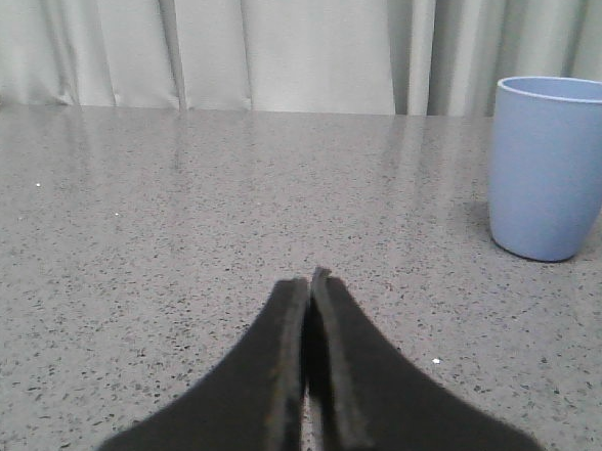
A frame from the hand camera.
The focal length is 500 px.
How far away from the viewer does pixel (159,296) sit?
Estimated at 0.279 m.
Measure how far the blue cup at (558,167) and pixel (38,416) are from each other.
It's about 0.281 m.
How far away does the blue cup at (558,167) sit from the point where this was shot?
I'd say 0.281 m.
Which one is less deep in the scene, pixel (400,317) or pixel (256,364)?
Pixel (256,364), by the look of it.
